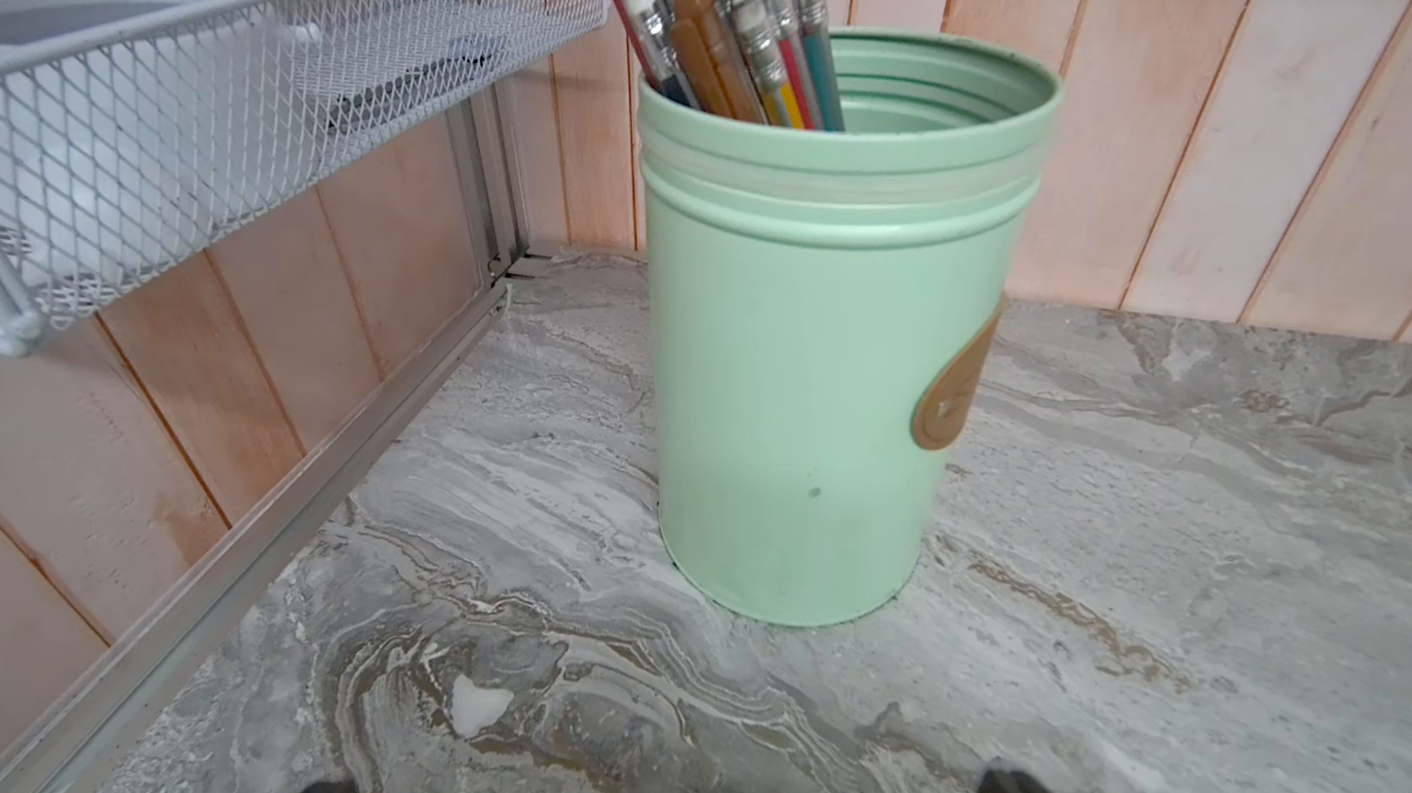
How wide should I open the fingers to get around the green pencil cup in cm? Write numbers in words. Ten centimetres
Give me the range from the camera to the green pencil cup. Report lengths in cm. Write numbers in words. Seventeen centimetres
